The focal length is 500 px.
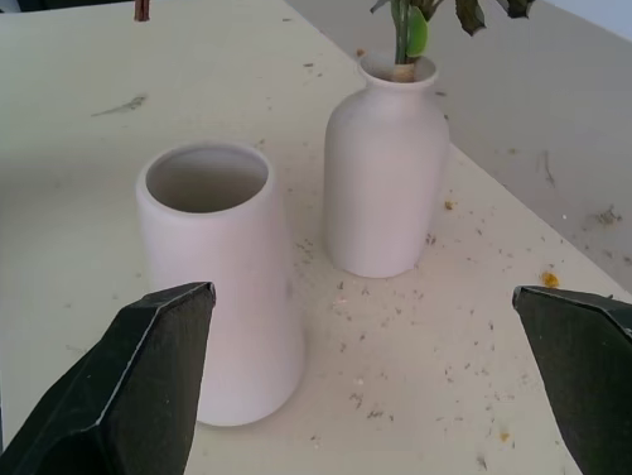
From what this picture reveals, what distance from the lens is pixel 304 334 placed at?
32.5 centimetres

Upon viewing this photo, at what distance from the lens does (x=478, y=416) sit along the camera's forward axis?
29.0 centimetres

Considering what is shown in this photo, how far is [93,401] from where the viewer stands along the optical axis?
0.061m

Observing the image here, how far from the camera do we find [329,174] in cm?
31.7

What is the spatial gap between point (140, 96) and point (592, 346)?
0.545 m

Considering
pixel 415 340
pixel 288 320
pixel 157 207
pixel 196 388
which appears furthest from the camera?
pixel 415 340

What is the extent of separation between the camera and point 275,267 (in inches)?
8.86

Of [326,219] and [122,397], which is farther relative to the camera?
[326,219]

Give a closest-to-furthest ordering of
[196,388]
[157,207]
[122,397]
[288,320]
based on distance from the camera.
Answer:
[122,397], [196,388], [157,207], [288,320]

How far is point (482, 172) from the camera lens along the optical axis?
46.8cm

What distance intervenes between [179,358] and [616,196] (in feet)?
1.592

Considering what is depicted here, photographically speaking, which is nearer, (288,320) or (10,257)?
(288,320)

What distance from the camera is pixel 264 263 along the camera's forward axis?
0.711 ft

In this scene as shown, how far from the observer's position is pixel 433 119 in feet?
0.967

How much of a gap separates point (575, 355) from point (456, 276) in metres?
0.296

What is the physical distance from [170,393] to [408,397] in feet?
0.800

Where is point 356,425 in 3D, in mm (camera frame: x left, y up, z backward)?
(-23, -108, -282)

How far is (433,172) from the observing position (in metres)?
0.308

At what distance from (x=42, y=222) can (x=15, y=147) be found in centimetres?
12.3

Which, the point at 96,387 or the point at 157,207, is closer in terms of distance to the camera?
the point at 96,387

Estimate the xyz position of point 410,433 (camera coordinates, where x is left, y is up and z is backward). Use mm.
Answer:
(-54, -112, -280)

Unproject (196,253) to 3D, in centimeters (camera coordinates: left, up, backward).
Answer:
(4.7, -0.6, -19.8)

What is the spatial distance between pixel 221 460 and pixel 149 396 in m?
0.218
